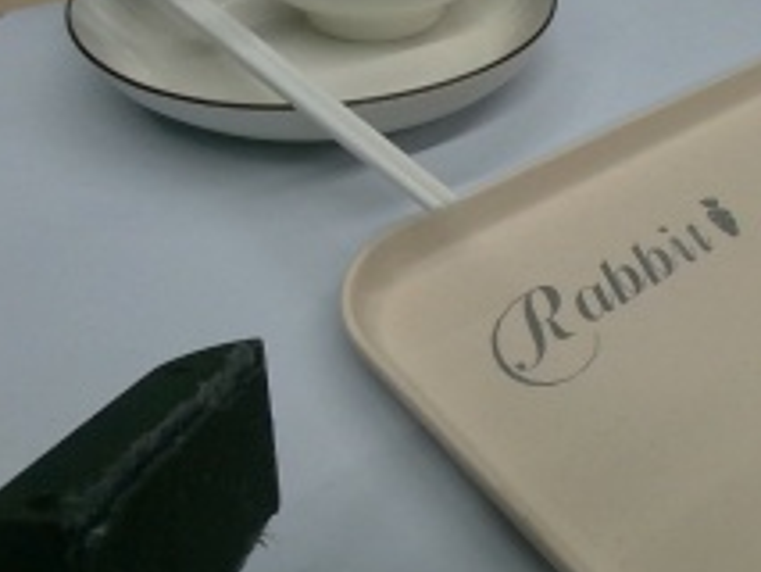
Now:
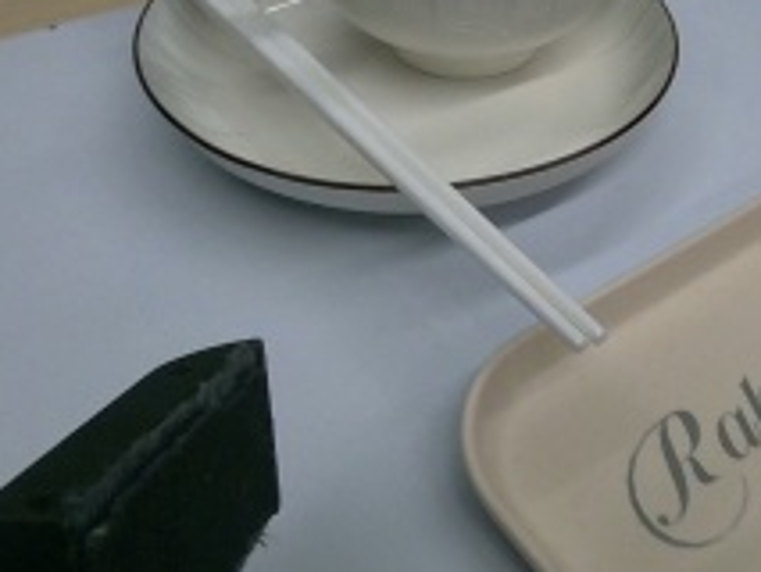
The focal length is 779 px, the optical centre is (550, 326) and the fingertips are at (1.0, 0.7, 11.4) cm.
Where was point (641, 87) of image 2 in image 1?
[524, 36]
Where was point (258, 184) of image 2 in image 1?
[175, 116]
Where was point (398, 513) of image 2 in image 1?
[292, 372]
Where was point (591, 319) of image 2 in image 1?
[461, 206]
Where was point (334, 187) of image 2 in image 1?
[238, 108]
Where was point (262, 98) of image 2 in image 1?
[188, 60]
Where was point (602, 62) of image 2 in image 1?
[496, 25]
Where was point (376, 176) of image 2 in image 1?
[276, 98]
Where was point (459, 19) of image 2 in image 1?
out of view
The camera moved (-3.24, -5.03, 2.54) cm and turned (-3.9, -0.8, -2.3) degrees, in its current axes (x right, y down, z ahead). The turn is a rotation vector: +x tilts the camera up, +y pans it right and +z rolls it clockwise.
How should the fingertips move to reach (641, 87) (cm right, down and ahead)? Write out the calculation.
Same point in image 1: (524, 36)
Lens distortion: small
With the camera's turn undone = (524, 36) rotated by (3.9, 0.8, 2.3) degrees = (547, -27)
Disparity in y = -27 − 87 = -114 px
Pixels from centre = -27 − 326 = -353 px
Depth = (focal length × move down − pixels from centre × move ahead) / disparity = (779 × (-5.03) − (-353) × 2.54) / (-114) = (-3918.37 − (-896.62)) / (-114) = -3021.75 / (-114) = 26.5 cm
Right of the camera = (x − centre x) × depth / focal length = (641 − 550) × 26.5 / 779 = 3.1 cm
Down from the camera = (y − centre y) × depth / focal length = (87 − 326) × 26.5 / 779 = -8.1 cm
From the fingertips = (right, down, depth) − fingertips = (3.1, -8.1, 26.5) − (1.0, 0.7, 11.4) = (2.1, -8.8, 15.1) cm
Between the fingers? no
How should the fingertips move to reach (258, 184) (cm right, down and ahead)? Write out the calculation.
Same point in image 1: (175, 116)
Lens distortion: small
With the camera's turn undone = (175, 116) rotated by (3.9, 0.8, 2.3) degrees = (190, 45)
Disparity in y = 45 − 184 = -139 px
Pixels from centre = 45 − 326 = -281 px
Depth = (focal length × move down − pixels from centre × move ahead) / disparity = (779 × (-5.03) − (-281) × 2.54) / (-139) = (-3918.37 − (-713.74)) / (-139) = -3204.63 / (-139) = 23.1 cm
Right of the camera = (x − centre x) × depth / focal length = (258 − 550) × 23.1 / 779 = -8.7 cm
Down from the camera = (y − centre y) × depth / focal length = (184 − 326) × 23.1 / 779 = -4.2 cm
From the fingertips = (right, down, depth) − fingertips = (-8.7, -4.2, 23.1) − (1.0, 0.7, 11.4) = (-9.7, -4.9, 11.7) cm
Between the fingers? no
